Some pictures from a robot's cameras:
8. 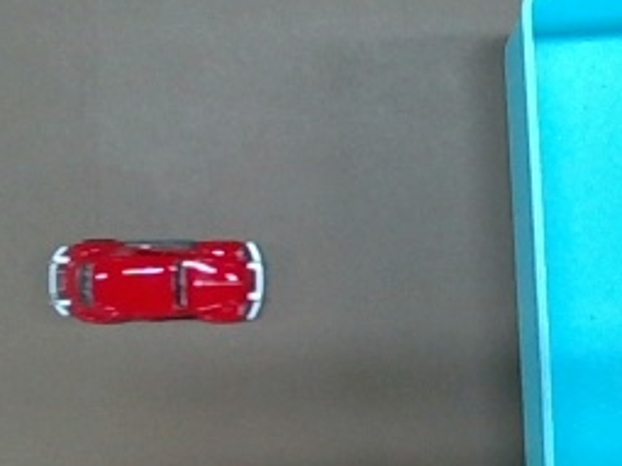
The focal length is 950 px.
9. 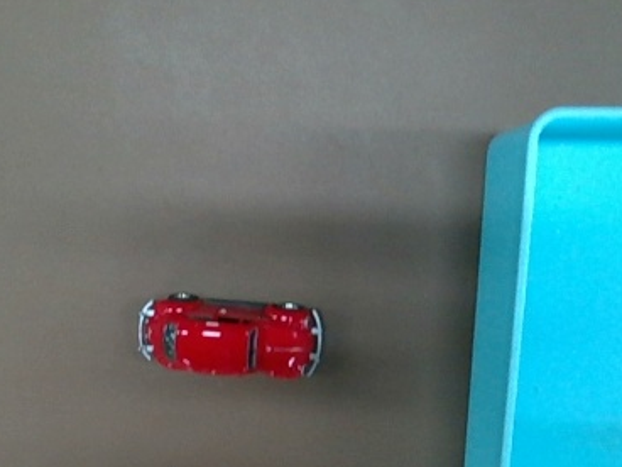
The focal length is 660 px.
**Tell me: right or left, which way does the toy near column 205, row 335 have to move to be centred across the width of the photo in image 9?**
Right

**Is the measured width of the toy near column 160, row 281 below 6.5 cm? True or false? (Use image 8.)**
True

